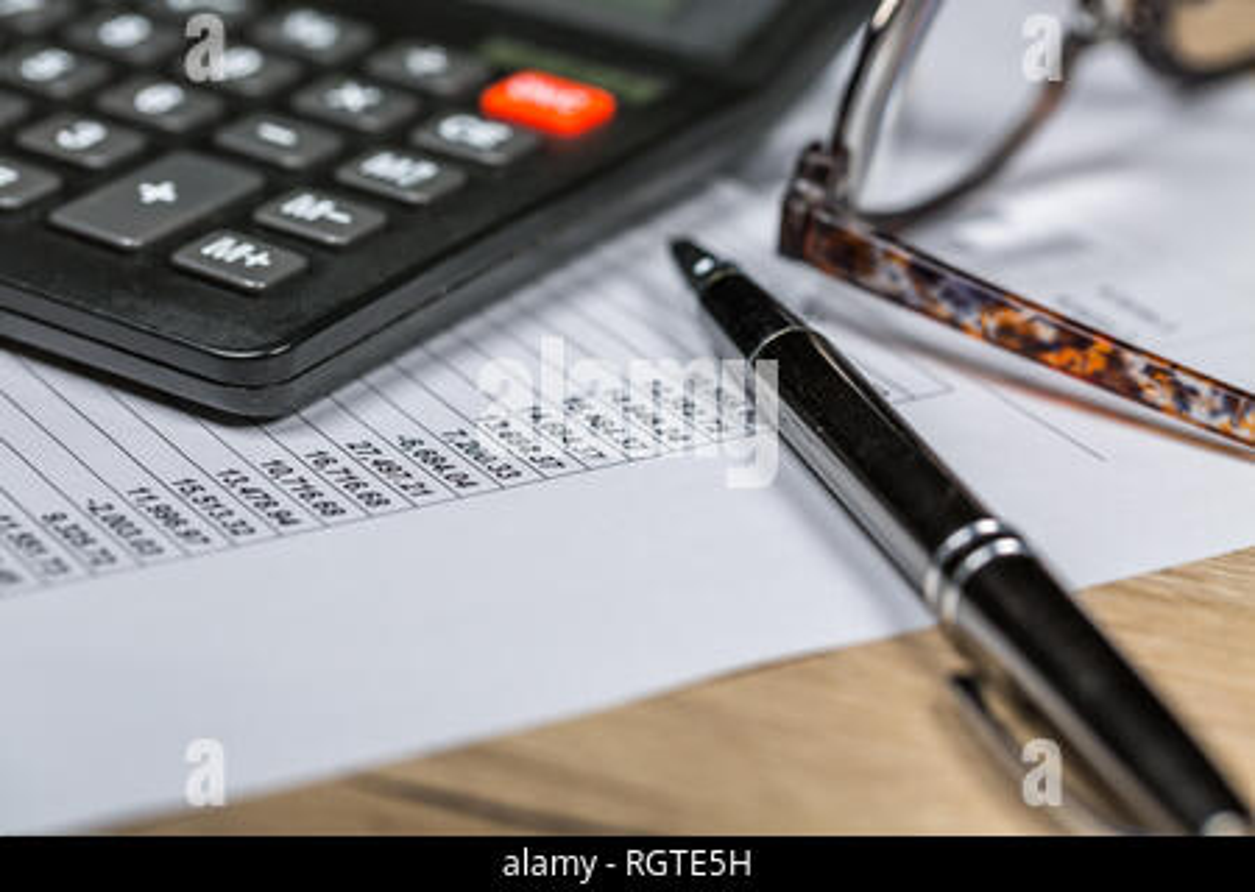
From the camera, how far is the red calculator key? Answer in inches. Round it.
roughly 15 inches
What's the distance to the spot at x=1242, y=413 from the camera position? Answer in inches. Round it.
roughly 13 inches
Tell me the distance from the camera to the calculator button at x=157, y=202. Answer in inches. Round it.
roughly 14 inches
